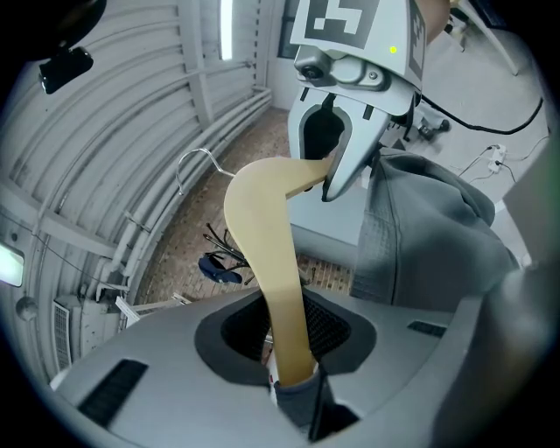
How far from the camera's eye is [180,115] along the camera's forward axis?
3.764ft

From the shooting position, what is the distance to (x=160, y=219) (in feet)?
3.468

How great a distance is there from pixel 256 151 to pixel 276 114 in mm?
1525

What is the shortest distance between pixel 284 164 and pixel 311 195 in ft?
2.442

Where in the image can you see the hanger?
(270, 254)

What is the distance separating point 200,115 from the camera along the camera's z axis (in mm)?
1375

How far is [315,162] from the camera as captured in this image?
0.122 metres

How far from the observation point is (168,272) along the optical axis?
1.041 meters

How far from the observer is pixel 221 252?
745 mm

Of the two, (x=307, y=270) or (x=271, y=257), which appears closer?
(x=271, y=257)

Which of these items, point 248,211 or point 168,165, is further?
point 168,165

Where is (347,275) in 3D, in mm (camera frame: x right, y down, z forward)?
(700, 552, 1237)

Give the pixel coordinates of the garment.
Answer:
(428, 228)

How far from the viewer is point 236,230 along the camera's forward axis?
88 mm

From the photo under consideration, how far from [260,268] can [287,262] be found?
18mm

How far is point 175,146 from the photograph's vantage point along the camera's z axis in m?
1.294

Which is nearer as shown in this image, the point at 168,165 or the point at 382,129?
the point at 382,129

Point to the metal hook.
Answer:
(200, 150)

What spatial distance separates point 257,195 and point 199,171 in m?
1.810

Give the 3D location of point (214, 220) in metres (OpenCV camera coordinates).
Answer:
(-0.705, -0.025, 1.326)
